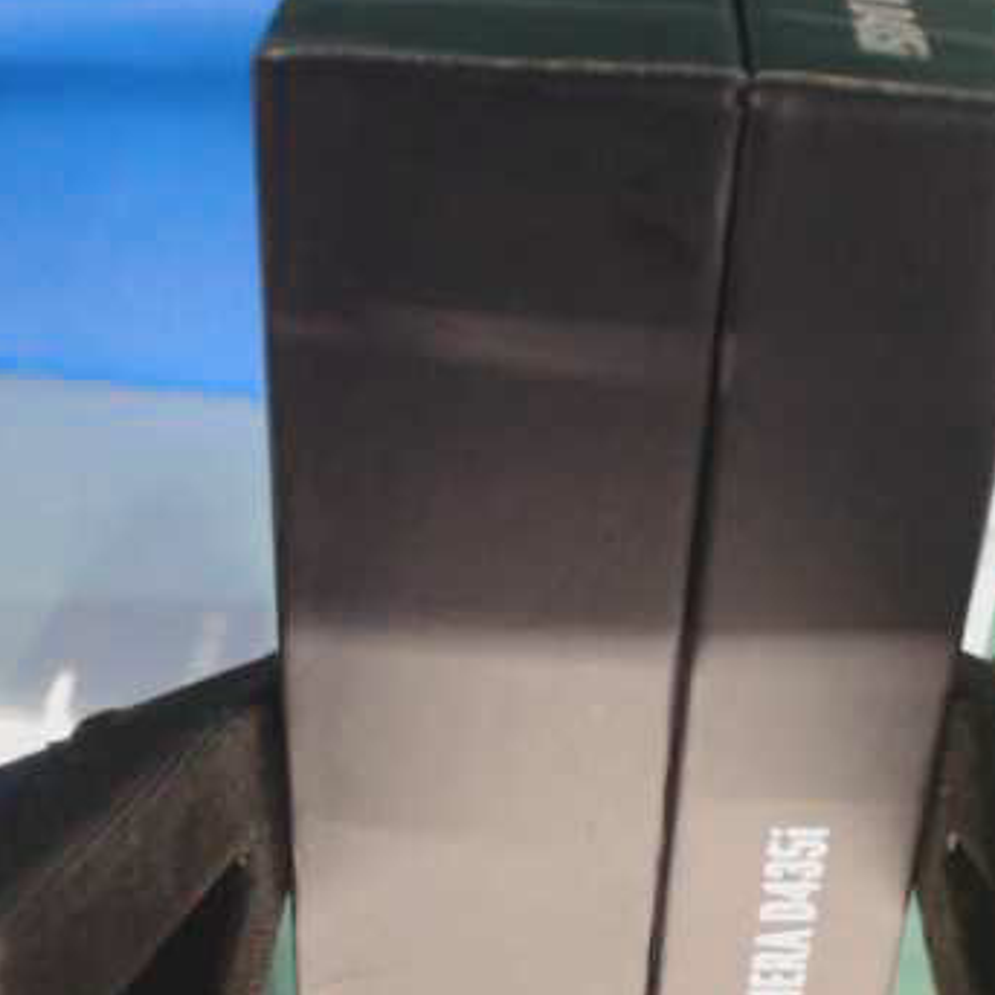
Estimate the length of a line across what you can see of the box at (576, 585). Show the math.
Real span ≈ 4.7 cm
Endpoints: (279, 585), (970, 585)
Apparent span = 970 − 279 = 691 px
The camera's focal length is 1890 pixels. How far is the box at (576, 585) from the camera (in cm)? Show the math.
Depth = focal length × real span / apparent span = 1890 × 4.7 / 691 = 12.9 cm
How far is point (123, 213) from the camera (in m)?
0.388
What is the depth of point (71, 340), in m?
0.398
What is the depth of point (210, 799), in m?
0.126
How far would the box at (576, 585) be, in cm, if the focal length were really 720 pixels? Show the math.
Depth = focal length × real span / apparent span = 720 × 4.7 / 691 = 4.9 cm
